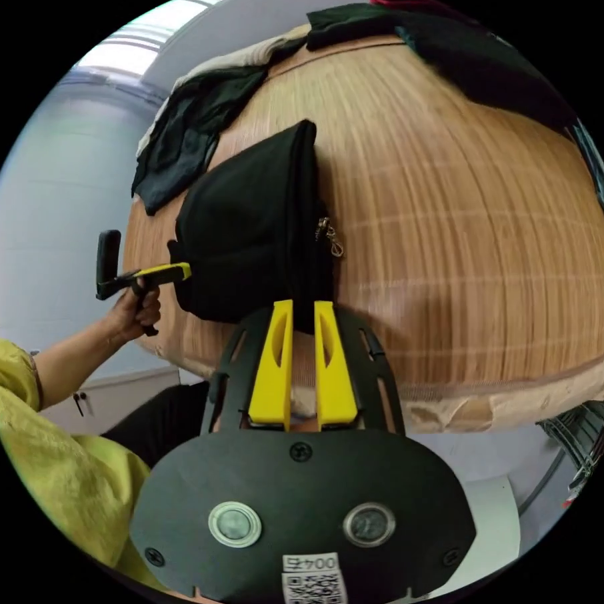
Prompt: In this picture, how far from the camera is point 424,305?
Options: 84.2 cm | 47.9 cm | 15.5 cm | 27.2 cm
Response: 15.5 cm

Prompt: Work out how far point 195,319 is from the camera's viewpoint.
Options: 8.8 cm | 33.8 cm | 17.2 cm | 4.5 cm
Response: 33.8 cm

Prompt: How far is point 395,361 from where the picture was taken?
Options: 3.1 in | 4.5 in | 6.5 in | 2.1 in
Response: 6.5 in

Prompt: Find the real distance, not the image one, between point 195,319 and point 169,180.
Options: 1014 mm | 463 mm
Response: 463 mm

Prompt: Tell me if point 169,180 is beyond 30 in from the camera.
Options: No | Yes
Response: No

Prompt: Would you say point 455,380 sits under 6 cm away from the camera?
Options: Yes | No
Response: No

